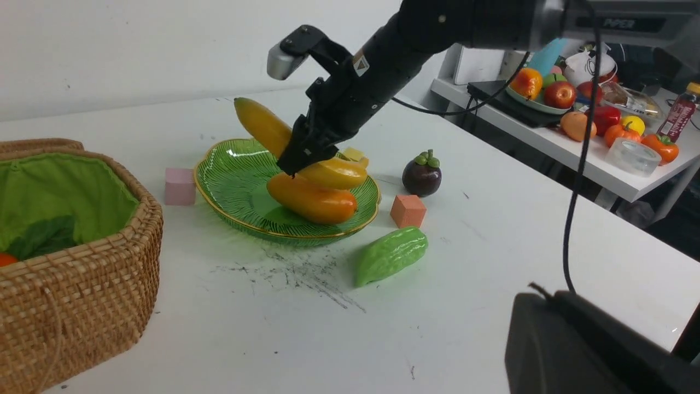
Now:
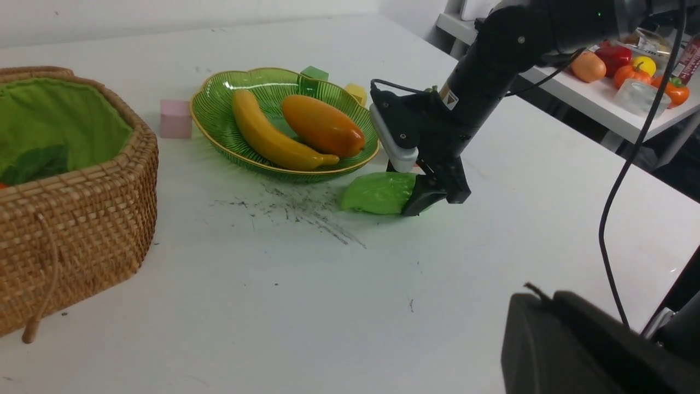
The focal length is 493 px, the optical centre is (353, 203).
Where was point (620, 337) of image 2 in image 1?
on the gripper
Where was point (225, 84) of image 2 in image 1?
[229, 152]
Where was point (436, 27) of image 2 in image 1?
[431, 91]
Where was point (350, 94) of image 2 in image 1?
[348, 158]
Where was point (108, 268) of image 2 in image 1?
[110, 339]
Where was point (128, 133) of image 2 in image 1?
[135, 205]
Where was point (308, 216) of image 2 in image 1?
[307, 280]
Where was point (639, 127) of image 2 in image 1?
[632, 185]
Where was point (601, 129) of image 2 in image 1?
[594, 186]
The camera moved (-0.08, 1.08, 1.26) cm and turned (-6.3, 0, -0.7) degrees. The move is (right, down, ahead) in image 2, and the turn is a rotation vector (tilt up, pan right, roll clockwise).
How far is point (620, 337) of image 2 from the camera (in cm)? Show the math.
Match in image 1: it moves with the camera, so can't triangulate
Estimated depth ≈ 9.5 cm
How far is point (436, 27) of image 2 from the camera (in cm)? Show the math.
Match in image 1: (431, 91)
Lens distortion: small
With the camera's turn undone = (431, 91) rotated by (6.3, 0, 0.7) degrees = (435, 33)
Shift in y = 33 − 27 = 6 px, too small to triangulate
Estimated depth ≈ 137.6 cm
